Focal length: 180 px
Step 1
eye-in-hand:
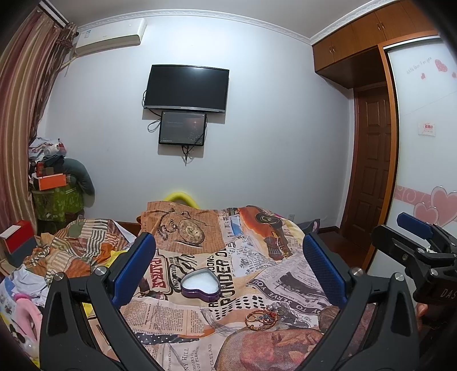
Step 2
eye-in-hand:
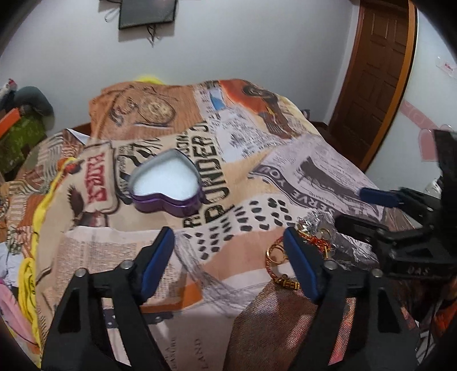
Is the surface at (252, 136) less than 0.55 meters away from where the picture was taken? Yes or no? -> Yes.
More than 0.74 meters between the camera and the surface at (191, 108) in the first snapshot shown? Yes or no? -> Yes.
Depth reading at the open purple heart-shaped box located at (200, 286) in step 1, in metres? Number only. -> 0.39
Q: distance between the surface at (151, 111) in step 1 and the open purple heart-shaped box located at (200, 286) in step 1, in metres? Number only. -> 1.50
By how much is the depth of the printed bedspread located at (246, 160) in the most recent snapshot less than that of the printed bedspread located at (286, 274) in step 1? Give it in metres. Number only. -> 0.15
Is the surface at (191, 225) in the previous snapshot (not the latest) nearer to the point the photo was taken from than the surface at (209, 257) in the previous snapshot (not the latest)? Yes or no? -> No.
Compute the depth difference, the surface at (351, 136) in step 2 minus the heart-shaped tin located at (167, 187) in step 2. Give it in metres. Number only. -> 1.40
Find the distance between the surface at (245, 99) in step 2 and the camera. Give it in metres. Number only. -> 0.63
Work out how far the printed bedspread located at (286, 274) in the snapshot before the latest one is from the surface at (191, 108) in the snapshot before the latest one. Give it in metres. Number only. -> 1.41
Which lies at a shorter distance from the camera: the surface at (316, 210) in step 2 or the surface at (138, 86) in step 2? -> surface at (316, 210) in step 2
